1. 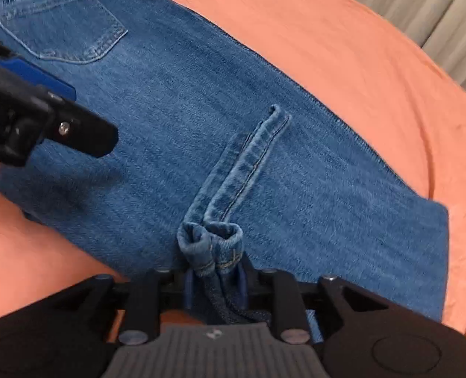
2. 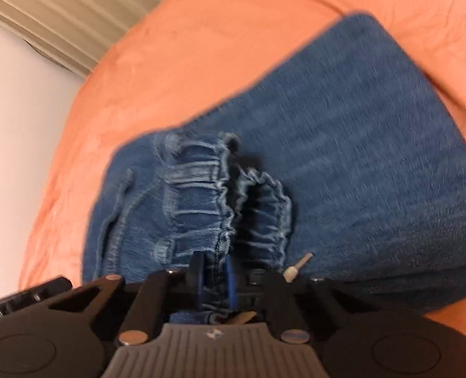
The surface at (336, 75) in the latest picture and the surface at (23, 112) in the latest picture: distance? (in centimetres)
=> 147.7
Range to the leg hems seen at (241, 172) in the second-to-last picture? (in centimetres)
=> 18.9
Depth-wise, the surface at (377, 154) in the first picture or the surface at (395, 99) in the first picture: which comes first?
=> surface at (377, 154) in the first picture
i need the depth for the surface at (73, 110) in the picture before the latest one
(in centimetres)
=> 9.5
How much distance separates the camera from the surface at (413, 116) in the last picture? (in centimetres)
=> 14.6
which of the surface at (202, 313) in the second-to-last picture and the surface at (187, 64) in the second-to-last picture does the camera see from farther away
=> surface at (187, 64) in the second-to-last picture
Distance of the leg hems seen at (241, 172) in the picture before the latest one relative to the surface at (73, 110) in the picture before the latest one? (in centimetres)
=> 12.0
